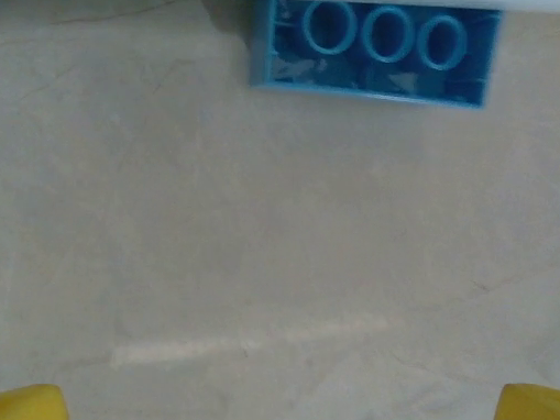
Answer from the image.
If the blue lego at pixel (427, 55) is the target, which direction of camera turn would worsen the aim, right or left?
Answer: left
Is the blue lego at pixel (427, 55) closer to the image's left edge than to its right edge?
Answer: no
